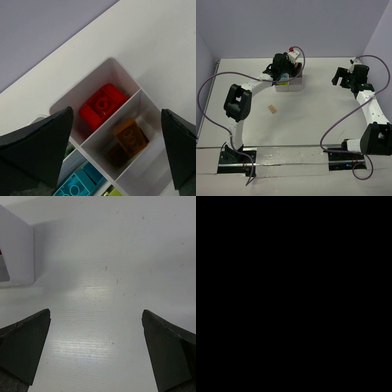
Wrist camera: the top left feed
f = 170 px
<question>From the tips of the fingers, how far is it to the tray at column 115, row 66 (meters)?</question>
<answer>0.076 m</answer>
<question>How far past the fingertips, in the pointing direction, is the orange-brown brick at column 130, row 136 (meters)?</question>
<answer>0.019 m</answer>
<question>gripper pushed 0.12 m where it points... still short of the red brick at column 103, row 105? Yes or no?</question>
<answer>No</answer>
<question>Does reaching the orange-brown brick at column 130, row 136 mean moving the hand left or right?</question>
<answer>Right</answer>
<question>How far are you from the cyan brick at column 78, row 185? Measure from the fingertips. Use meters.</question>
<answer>0.130 m</answer>
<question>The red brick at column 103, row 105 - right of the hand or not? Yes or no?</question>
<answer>No</answer>
